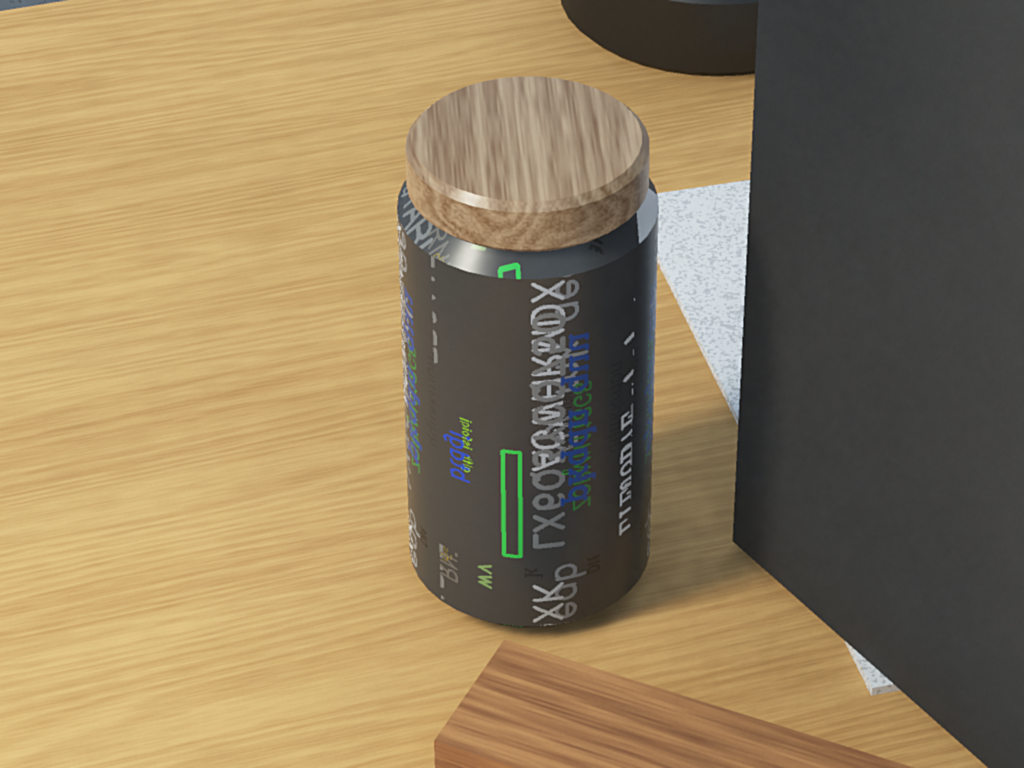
Find the distance between pixel (x=152, y=578) and the camera.
approximately 0.839 meters

what depth is pixel (x=571, y=143) at
approximately 0.755 meters

What distance is pixel (x=676, y=653) from the camera at?
approximately 0.813 meters

